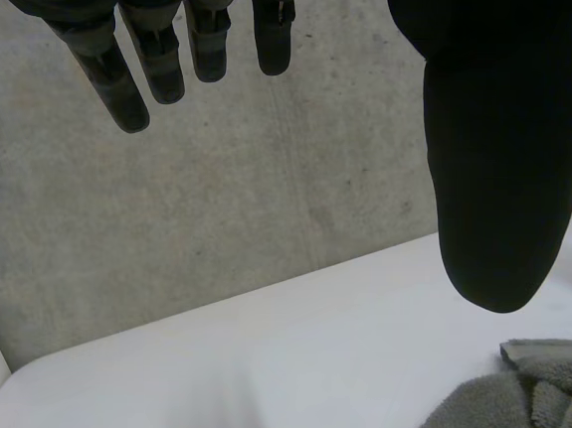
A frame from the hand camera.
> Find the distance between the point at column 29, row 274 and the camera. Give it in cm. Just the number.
64.9
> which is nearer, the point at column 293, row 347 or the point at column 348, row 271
point at column 293, row 347
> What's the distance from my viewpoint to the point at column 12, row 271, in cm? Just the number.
64.2
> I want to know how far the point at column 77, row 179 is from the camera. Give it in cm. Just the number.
64.0
